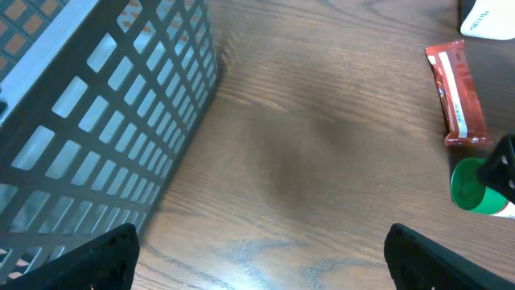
The TCP must translate sideways to align with the green cap, by 0.246 m right.
Measured along the approach axis, the fingertips are short of the green cap by 0.166 m.
